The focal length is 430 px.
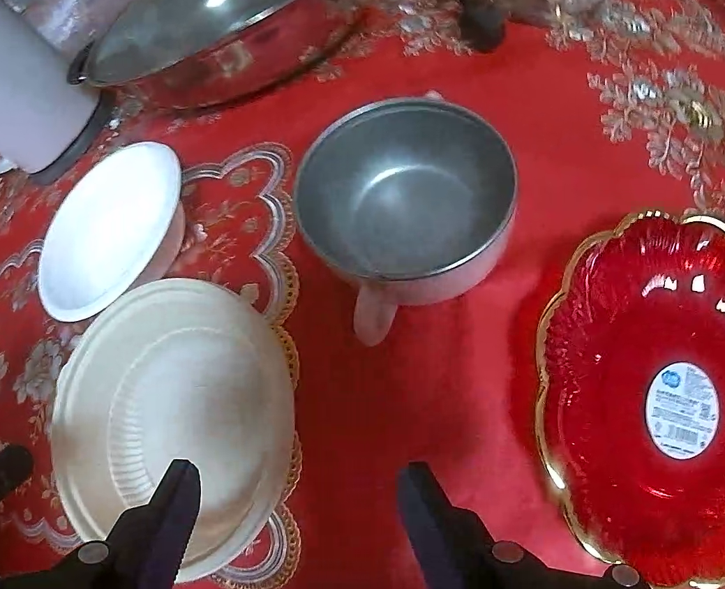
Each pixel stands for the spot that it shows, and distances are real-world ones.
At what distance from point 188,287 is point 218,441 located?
0.273ft

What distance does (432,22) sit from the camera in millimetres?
295

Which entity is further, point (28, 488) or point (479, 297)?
point (28, 488)

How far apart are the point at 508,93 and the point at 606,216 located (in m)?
0.10

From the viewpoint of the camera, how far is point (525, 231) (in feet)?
0.69

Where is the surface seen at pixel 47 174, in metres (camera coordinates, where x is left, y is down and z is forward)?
(0.338, -0.149, 0.370)

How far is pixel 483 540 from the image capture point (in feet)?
0.26

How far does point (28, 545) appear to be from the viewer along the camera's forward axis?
0.21 meters

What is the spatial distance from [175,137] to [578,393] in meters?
0.34

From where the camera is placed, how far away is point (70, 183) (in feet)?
1.18

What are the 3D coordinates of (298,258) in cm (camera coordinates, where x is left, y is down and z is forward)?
(3.5, -2.0, 23.8)

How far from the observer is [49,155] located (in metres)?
0.35

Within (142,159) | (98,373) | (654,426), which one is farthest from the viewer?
(142,159)

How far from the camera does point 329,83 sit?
0.959ft

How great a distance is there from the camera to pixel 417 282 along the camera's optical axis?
167mm

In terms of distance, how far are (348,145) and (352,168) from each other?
1.3 centimetres

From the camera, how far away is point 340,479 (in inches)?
7.31

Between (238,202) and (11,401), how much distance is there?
0.27m

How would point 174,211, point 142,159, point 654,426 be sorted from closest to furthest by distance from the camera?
point 654,426, point 174,211, point 142,159

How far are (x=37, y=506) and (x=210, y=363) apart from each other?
7.75 inches

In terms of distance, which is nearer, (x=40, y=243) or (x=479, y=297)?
(x=479, y=297)

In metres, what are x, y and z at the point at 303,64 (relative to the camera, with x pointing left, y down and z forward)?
(0.037, -0.174, 0.288)

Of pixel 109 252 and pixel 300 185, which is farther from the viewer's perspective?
pixel 109 252
